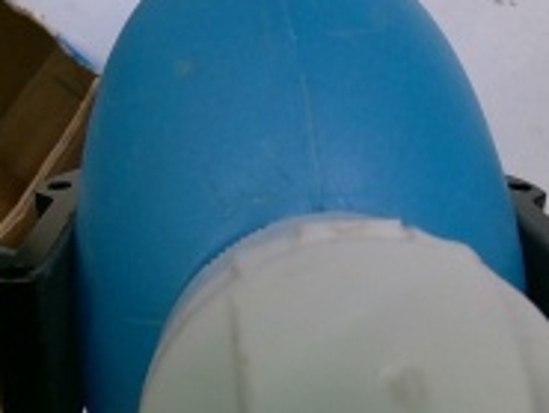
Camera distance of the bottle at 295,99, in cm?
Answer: 8.3
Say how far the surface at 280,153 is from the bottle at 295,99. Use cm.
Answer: 0.8
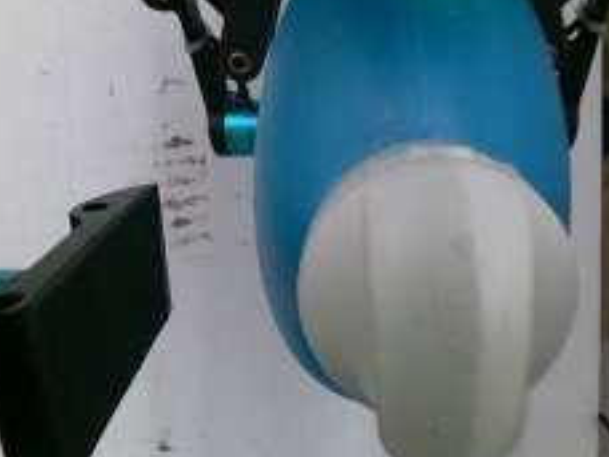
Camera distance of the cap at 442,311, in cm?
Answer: 6.1
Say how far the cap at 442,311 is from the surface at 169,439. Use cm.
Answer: 33.2
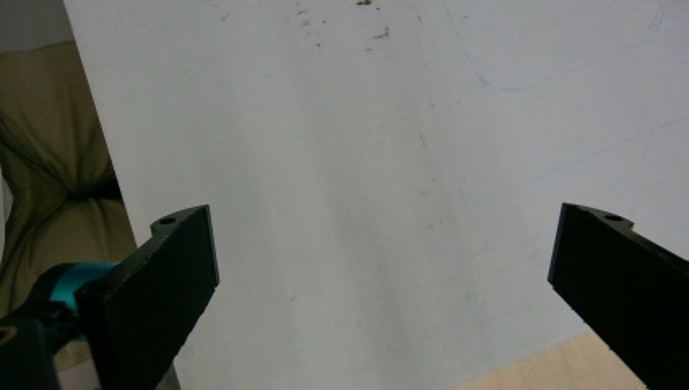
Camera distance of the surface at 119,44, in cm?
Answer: 29.0
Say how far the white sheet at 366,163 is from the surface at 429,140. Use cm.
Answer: 5.4
